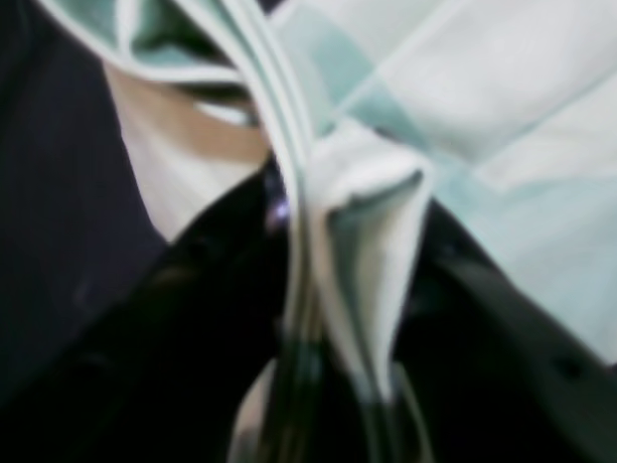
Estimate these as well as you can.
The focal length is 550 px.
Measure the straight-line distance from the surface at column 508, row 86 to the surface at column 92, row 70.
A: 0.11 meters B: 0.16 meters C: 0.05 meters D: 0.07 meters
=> B
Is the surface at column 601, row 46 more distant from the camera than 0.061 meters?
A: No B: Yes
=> B
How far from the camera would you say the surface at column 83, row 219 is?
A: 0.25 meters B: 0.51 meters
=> A
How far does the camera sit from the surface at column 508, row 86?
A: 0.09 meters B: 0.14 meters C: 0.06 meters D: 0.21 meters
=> B
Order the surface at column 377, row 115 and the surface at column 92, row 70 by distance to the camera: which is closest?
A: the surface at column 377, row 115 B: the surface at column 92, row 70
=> A
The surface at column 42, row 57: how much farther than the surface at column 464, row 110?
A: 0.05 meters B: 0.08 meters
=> B
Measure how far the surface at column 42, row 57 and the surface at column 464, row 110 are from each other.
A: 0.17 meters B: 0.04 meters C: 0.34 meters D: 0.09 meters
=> A
